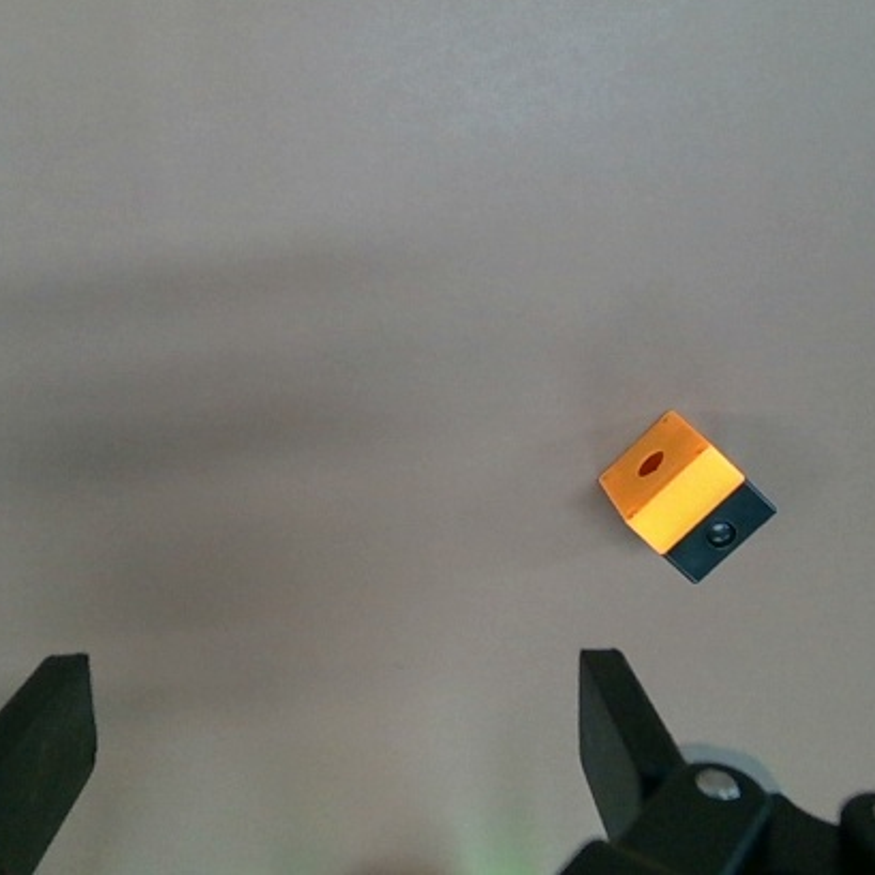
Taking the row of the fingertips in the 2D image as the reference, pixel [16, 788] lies below it.
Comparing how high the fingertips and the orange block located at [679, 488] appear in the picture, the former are lower.
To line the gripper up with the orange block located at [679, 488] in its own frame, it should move 192 mm to the right and 56 mm down.
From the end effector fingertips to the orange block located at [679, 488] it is 394 mm.
